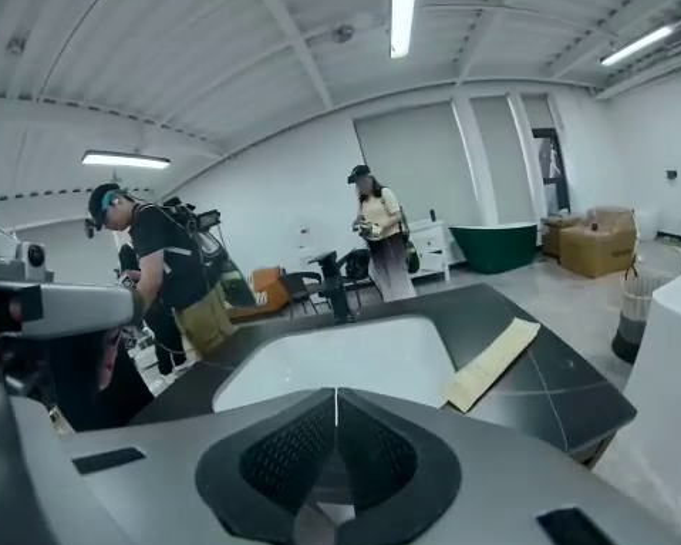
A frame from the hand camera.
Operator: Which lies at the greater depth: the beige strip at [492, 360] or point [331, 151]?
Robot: point [331, 151]
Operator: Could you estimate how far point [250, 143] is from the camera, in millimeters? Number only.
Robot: 2972
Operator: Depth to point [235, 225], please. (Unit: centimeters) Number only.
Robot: 345.6
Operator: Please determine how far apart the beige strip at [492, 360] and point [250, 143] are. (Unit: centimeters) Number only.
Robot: 382.5
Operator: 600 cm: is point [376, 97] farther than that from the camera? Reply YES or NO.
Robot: NO
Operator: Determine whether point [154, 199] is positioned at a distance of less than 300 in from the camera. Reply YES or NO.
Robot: YES
